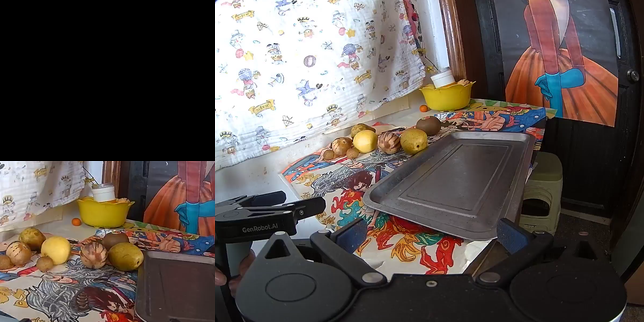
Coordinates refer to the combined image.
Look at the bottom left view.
<question>Estimate the striped round fruit at [94, 255]'s real width, not how big it looks in the image. Answer in centimeters. Tell me briefly.</question>
<answer>Maybe 5.0 cm.</answer>
<question>Need the closer of the green pear at [125, 256] and the yellow bowl at [102, 214] to the camera. Answer in a sentence.</question>
<answer>The green pear is closest.</answer>
<question>How far is the green pear at [125, 256] to the small orange fruit at [76, 221]? Answer in centimeters. Tell me briefly.</question>
<answer>About 43.1 cm.</answer>
